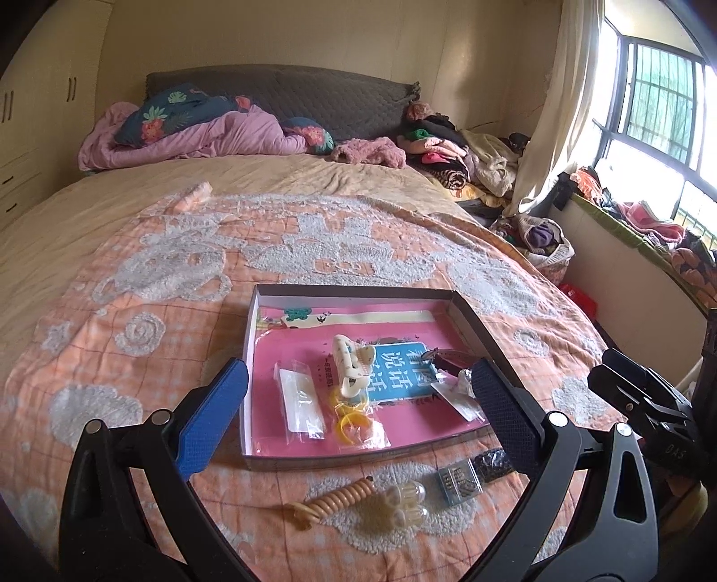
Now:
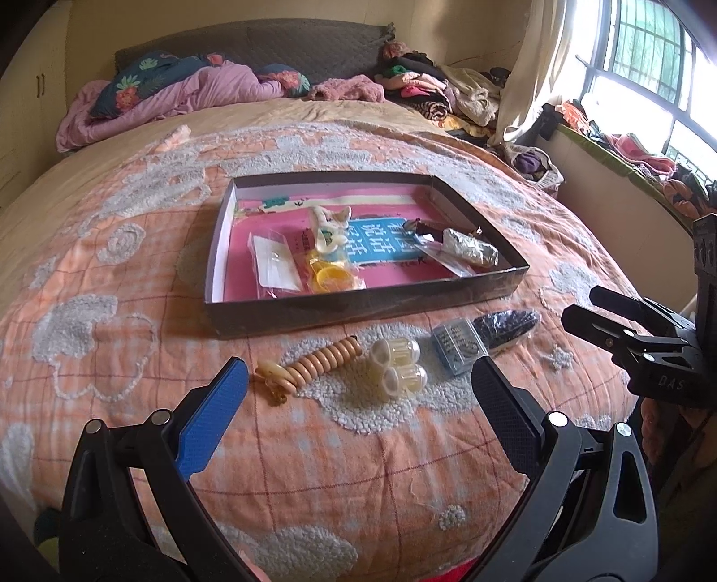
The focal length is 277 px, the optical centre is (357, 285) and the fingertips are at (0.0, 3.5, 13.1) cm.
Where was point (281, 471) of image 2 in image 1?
[305, 578]
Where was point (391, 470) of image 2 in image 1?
[391, 578]
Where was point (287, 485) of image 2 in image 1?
out of view
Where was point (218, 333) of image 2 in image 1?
[248, 465]
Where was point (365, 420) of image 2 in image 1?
[375, 543]
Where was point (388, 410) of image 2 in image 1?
[394, 535]
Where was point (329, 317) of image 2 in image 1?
[350, 463]
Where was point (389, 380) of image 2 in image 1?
[397, 519]
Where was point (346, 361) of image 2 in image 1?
[362, 499]
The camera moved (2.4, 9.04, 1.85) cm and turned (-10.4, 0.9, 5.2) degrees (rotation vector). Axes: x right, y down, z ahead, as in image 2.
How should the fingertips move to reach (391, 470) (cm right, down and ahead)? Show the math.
Match in image 1: (391, 578)
Lens distortion: too large to triangulate
Estimated depth ≈ 14.8 cm
Right of the camera ≈ 2.2 cm
Down from the camera ≈ 11.9 cm
From the fingertips = (right, down, depth) - fingertips = (2.2, 11.9, 14.8) - (0.0, 3.5, 13.1) = (2.2, 8.4, 1.7) cm
Is that point where the fingertips would close? no
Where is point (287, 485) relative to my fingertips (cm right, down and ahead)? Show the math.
Match in image 1: out of view, so can't triangulate
Estimated depth ≈ 13.3 cm
Right of the camera ≈ -4.3 cm
Down from the camera ≈ 12.3 cm
From the fingertips = (right, down, depth) - fingertips = (-4.3, 12.3, 13.3) - (0.0, 3.5, 13.1) = (-4.3, 8.8, 0.2) cm
Is that point where the fingertips would close? no
